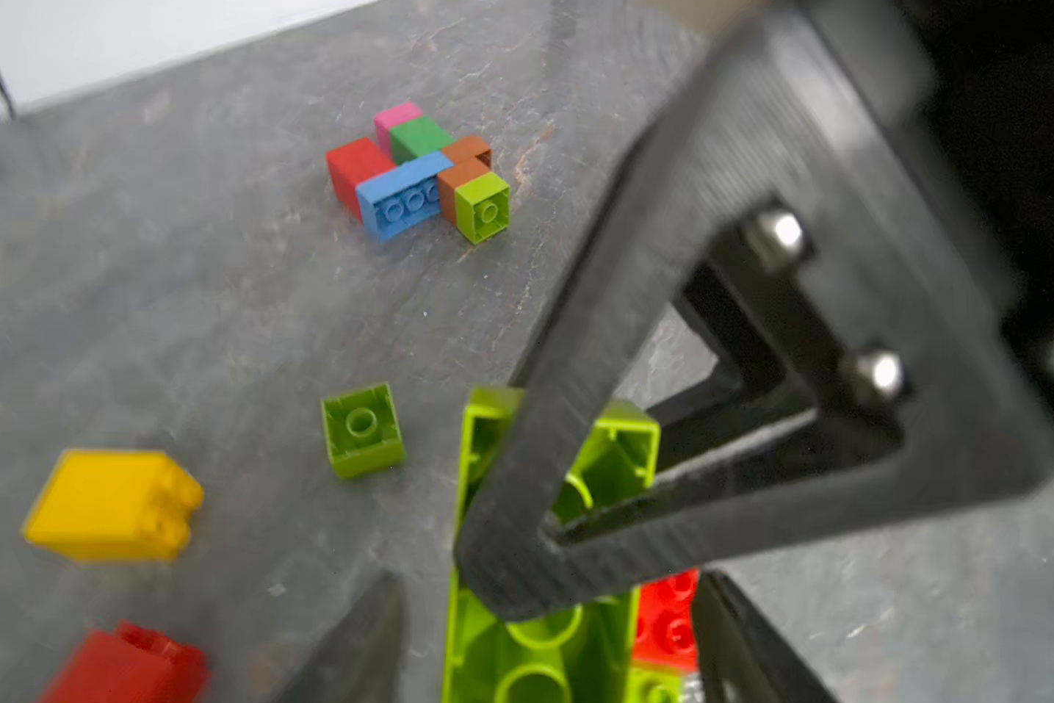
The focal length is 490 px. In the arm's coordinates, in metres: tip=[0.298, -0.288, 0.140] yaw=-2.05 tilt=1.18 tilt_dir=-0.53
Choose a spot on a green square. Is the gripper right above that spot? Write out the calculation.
Green square: pixel (363, 442)
Where the gripper would land: (548, 612)
Gap right in the picture ~ -0.076 m
Gap up in the picture ~ 0.091 m
Picture right, in the arm's axes = (cos(yaw), sin(yaw)) = (cos(-2.05), sin(-2.05)) = (-0.461, -0.887)
Picture up, in the arm's axes = (-sin(yaw), cos(yaw)) = (0.887, -0.461)
Move = gap right * picture right + gap up * picture up = -0.076 * (-0.461, -0.887) + 0.091 * (0.887, -0.461) = (0.116, 0.025) m
Goal = tip + move = (0.298, -0.288) + (0.116, 0.025) = (0.414, -0.263) m
Length of the move = sqrt(0.116**2 + 0.025**2) = 0.119 m
Lined up (within 0.02 m)? 0.119 >= 0.02, so no
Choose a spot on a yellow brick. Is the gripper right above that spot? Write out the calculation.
Yellow brick: pixel (114, 506)
Where the gripper would land: (548, 612)
Gap right in the picture ~ -0.160 m
Gap up in the picture ~ 0.054 m
Picture right, in the arm's axes = (cos(yaw), sin(yaw)) = (cos(-2.05), sin(-2.05)) = (-0.461, -0.887)
Picture up, in the arm's axes = (-sin(yaw), cos(yaw)) = (0.887, -0.461)
Move = gap right * picture right + gap up * picture up = -0.160 * (-0.461, -0.887) + 0.054 * (0.887, -0.461) = (0.122, 0.117) m
Goal = tip + move = (0.298, -0.288) + (0.122, 0.117) = (0.420, -0.171) m
Length of the move = sqrt(0.122**2 + 0.117**2) = 0.169 m
Lined up (within 0.02 m)? 0.169 >= 0.02, so no
